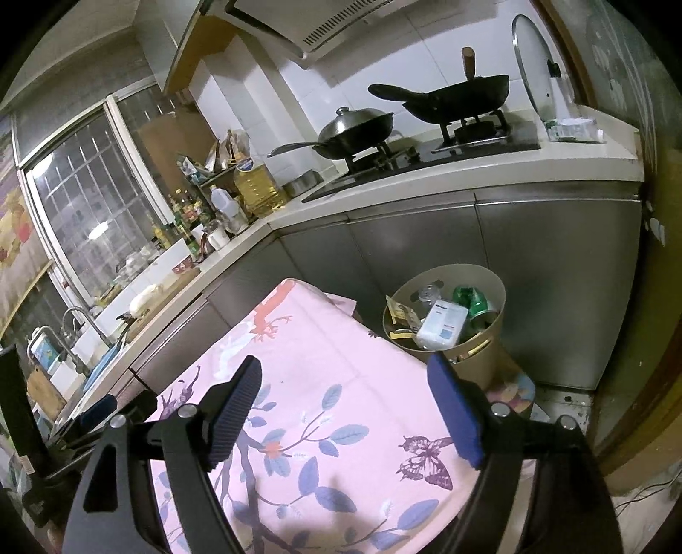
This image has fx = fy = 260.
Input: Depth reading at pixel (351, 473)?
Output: Approximately 23.6 centimetres.
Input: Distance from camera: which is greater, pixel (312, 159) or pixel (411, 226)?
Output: Pixel (312, 159).
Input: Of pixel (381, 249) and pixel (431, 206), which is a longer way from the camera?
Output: Pixel (381, 249).
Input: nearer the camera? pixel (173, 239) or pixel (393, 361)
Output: Pixel (393, 361).
